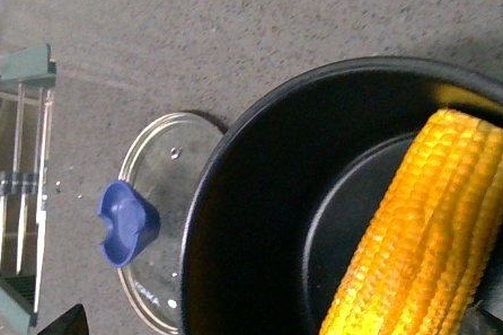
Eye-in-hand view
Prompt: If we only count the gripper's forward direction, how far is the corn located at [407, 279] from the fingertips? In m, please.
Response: Looks like 0.062 m.

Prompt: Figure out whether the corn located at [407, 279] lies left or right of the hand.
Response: Confirmed: right.

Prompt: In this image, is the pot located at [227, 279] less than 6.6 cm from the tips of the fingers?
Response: No

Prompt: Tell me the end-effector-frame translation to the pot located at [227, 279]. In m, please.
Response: Go 0.008 m left, 0.075 m down and 0.108 m forward.

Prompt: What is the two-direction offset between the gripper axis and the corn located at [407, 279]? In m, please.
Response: It's 0.062 m right and 0.039 m down.

